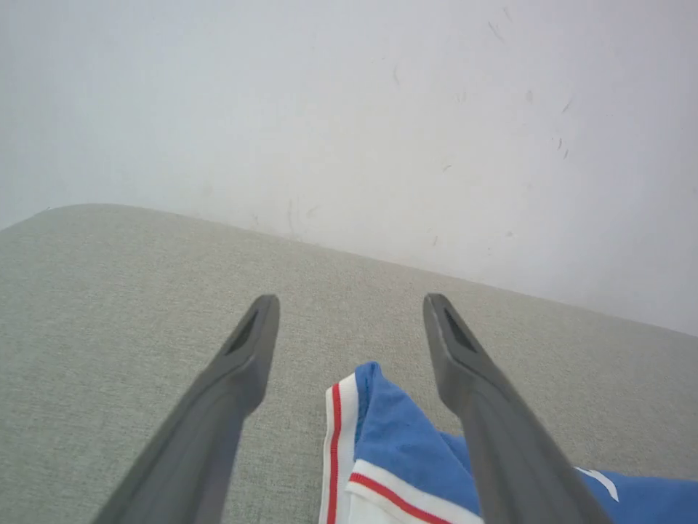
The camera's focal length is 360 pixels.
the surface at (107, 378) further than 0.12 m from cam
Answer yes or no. Yes.
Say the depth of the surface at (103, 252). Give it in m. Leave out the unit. 0.376
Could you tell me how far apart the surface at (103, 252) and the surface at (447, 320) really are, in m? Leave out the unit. 0.399
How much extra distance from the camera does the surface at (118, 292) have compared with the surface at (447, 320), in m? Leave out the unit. 0.228
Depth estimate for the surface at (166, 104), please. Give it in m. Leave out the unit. 0.534
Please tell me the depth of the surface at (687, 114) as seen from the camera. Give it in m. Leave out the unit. 0.502
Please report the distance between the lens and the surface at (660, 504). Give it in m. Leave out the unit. 0.212
